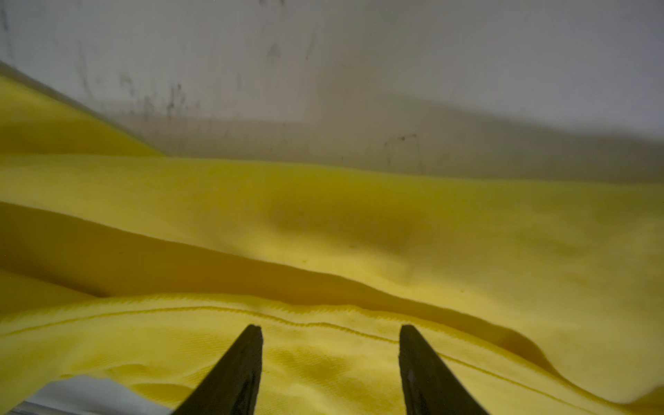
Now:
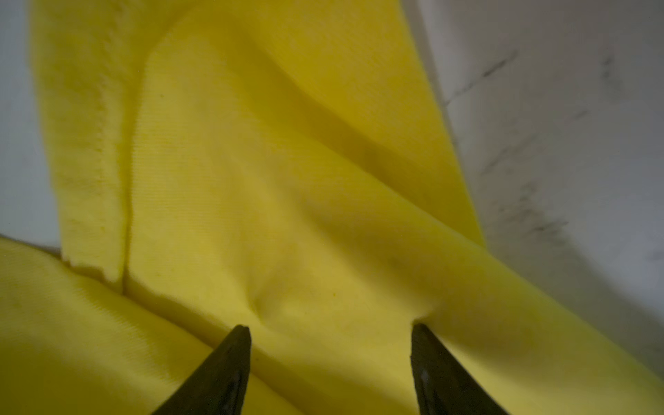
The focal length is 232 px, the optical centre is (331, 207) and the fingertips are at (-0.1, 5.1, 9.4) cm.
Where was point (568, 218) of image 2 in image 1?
[176, 79]
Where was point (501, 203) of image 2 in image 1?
[126, 108]
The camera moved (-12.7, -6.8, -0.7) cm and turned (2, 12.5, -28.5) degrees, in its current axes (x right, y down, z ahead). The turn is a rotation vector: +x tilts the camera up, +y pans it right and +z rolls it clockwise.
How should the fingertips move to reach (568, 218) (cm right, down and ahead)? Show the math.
Same point in image 1: (176, 79)
Lens distortion: small
With the camera's turn undone = (176, 79) rotated by (-2, -12.5, 28.5) degrees = (193, -7)
Parallax in x = 193 - 568 = -375 px
Pixels from centre = 193 - 331 = -138 px
Depth = (focal length * move right - pixels from centre * move ahead) / parallax = (232 * (-12.7) - (-138) * (-0.7)) / (-375) = (-2946.4 - 96.6) / (-375) = -3043 / (-375) = 8.1 cm
Right of the camera = (x - centre x) * depth / focal length = (568 - 331) * 8.1 / 232 = 8.3 cm
Down from the camera = (y - centre y) * depth / focal length = (218 - 207) * 8.1 / 232 = 0.4 cm
From the fingertips = (right, down, depth) - fingertips = (8.3, 0.4, 8.1) - (-0.1, 5.1, 9.4) = (8.4, -4.7, -1.3) cm
Is that point where the fingertips would close? no
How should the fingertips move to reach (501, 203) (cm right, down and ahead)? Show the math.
Same point in image 1: (126, 108)
Lens distortion: small
With the camera's turn undone = (126, 108) rotated by (-2, -12.5, 28.5) degrees = (117, -19)
Parallax in x = 117 - 501 = -384 px
Pixels from centre = 117 - 331 = -214 px
Depth = (focal length * move right - pixels from centre * move ahead) / parallax = (232 * (-12.7) - (-214) * (-0.7)) / (-384) = (-2946.4 - 149.8) / (-384) = -3096.2 / (-384) = 8.1 cm
Right of the camera = (x - centre x) * depth / focal length = (501 - 331) * 8.1 / 232 = 5.9 cm
Down from the camera = (y - centre y) * depth / focal length = (203 - 207) * 8.1 / 232 = -0.1 cm
From the fingertips = (right, down, depth) - fingertips = (5.9, -0.1, 8.1) - (-0.1, 5.1, 9.4) = (6.0, -5.2, -1.3) cm
Is that point where the fingertips would close? no
